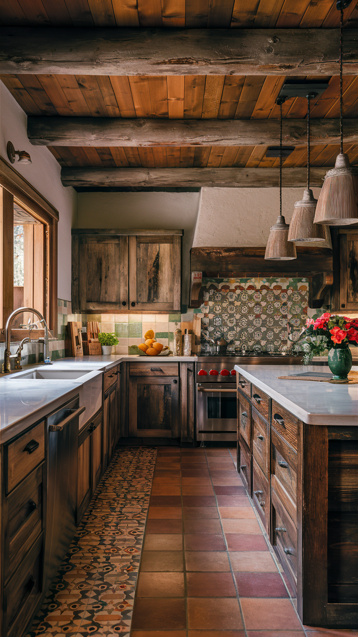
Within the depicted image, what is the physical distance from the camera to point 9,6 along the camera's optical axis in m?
2.06

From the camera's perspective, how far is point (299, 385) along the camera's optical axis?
2123mm

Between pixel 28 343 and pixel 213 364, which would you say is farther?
pixel 213 364

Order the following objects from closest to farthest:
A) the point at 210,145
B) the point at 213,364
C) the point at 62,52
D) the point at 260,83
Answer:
the point at 62,52 < the point at 260,83 < the point at 210,145 < the point at 213,364

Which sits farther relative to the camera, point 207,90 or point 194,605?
point 207,90

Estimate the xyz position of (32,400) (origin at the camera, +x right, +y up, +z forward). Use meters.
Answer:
(-0.58, -0.33, 1.66)

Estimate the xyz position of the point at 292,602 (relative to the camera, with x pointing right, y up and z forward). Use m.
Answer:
(0.48, -1.21, 1.78)

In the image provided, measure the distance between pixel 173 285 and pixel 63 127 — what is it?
6.36 feet

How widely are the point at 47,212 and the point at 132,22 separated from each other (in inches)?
68.7

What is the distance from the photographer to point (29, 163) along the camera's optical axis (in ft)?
9.07

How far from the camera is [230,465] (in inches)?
143

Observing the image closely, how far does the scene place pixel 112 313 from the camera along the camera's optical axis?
15.1 ft

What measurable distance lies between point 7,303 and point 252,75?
206 cm

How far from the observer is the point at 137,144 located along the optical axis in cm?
329

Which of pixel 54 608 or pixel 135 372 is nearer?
pixel 54 608

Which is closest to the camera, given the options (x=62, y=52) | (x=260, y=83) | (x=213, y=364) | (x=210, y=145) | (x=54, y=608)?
(x=54, y=608)

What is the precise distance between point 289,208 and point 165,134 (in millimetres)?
1717

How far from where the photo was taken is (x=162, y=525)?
8.23 feet

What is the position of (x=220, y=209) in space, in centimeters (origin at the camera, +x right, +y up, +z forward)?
(43, 113, 432)

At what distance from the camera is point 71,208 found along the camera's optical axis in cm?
457

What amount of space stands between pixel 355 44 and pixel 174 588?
2.91 m

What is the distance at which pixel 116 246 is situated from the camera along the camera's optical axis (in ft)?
14.9

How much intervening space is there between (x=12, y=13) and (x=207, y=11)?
995 mm
